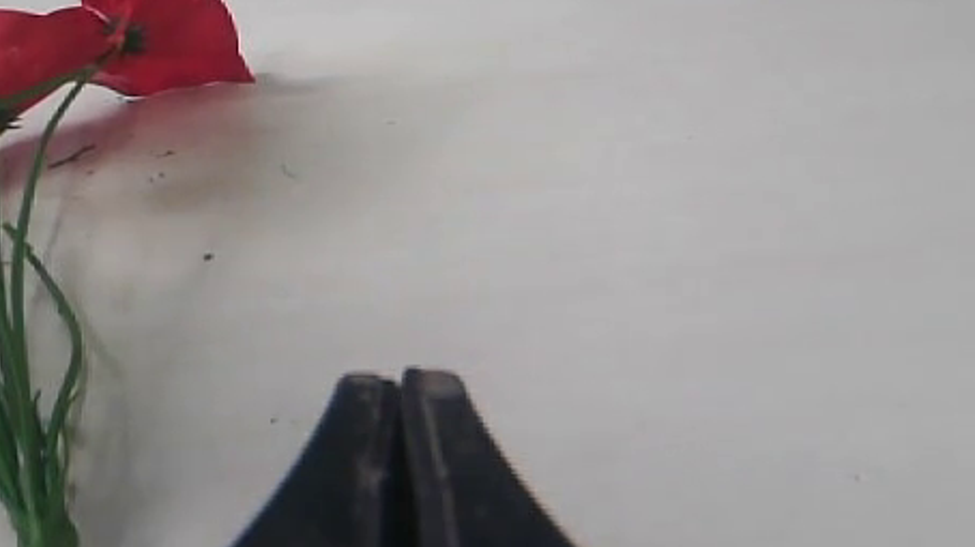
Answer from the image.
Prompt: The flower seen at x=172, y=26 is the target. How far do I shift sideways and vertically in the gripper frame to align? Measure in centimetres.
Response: Left: 10.1 cm, down: 3.8 cm.

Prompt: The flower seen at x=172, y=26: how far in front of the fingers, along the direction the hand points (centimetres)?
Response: 37.9 cm.

